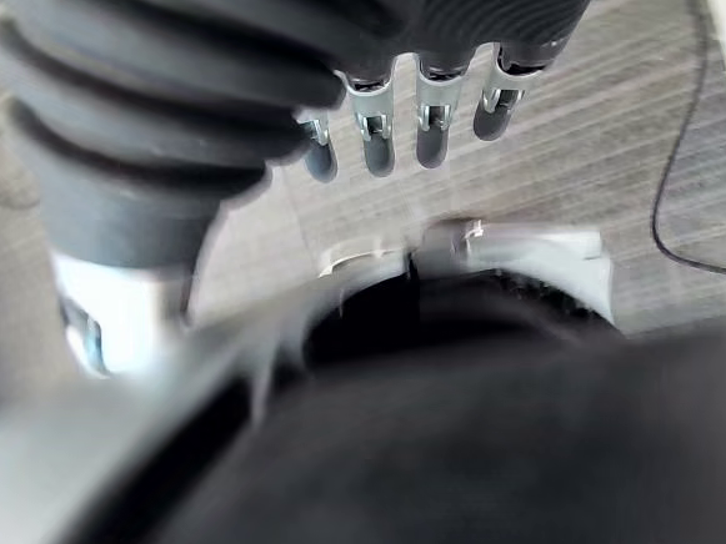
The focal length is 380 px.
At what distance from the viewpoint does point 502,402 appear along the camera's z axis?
0.085m

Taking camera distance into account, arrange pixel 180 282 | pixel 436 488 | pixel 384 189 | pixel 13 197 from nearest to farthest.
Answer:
pixel 436 488 < pixel 180 282 < pixel 384 189 < pixel 13 197

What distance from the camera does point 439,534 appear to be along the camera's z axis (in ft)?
0.209

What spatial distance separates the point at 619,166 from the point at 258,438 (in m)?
0.711

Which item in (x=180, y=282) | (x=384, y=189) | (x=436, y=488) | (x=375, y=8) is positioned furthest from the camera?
(x=384, y=189)

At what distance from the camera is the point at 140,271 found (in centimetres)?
11.9

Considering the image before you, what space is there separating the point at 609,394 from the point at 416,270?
18.9cm

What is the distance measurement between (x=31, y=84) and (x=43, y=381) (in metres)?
1.144

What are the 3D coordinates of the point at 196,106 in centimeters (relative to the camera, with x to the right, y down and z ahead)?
(-3.6, -3.5, 8.2)

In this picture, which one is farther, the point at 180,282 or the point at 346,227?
the point at 346,227

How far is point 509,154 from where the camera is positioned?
656 millimetres

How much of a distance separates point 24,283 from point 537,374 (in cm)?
119.6

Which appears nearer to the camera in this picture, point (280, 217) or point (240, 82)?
point (240, 82)

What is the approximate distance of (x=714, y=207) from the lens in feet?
1.977

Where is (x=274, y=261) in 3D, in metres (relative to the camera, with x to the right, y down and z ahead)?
(-0.170, -0.021, 0.723)

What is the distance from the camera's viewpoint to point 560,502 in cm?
6.4

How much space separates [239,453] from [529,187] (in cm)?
66.8

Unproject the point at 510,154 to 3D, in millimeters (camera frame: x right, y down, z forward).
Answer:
(247, -197, 655)

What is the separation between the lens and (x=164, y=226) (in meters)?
0.105

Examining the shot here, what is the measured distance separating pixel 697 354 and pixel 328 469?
8.3 cm

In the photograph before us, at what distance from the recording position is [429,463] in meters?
0.076

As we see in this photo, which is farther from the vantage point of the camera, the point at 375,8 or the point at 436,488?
the point at 436,488

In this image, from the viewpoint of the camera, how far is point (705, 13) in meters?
0.574
